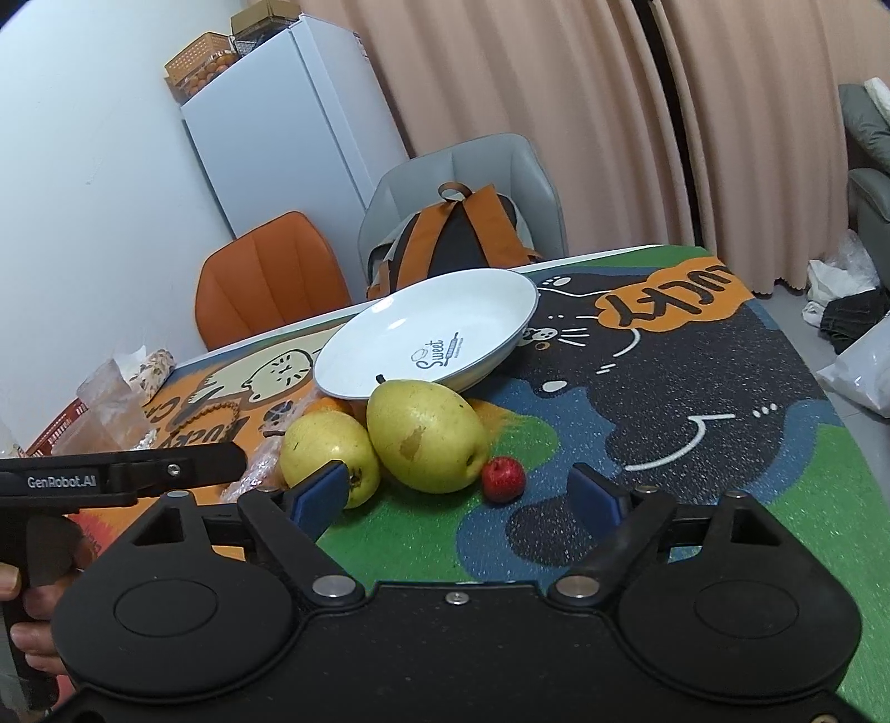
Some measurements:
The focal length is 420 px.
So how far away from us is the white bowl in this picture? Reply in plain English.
From the viewpoint of this photo, the white bowl is 40.5 cm away.
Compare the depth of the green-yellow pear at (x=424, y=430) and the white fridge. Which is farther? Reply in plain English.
Checking the green-yellow pear at (x=424, y=430) against the white fridge, the farther from the camera turns out to be the white fridge.
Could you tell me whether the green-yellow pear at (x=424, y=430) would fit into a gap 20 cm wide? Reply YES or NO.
YES
